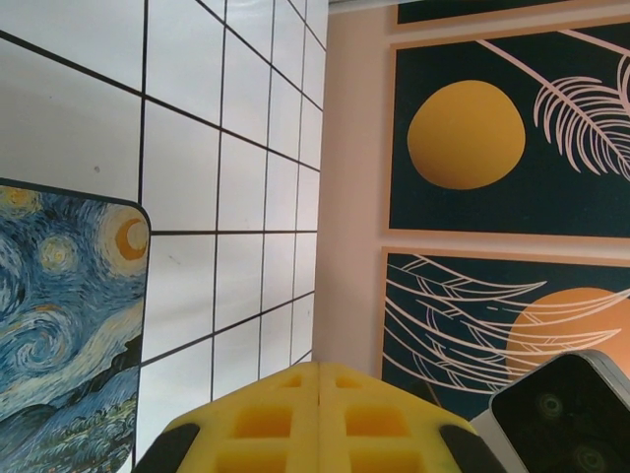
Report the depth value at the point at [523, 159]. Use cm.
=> The camera is 60.1 cm from the point at [523, 159].
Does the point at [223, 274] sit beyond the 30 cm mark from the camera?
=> Yes.
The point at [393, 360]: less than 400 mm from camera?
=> No.
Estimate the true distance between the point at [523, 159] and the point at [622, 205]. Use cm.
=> Roughly 14.9 cm in a straight line.
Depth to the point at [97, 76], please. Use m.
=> Around 0.245 m.
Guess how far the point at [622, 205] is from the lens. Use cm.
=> Roughly 55.8 cm.
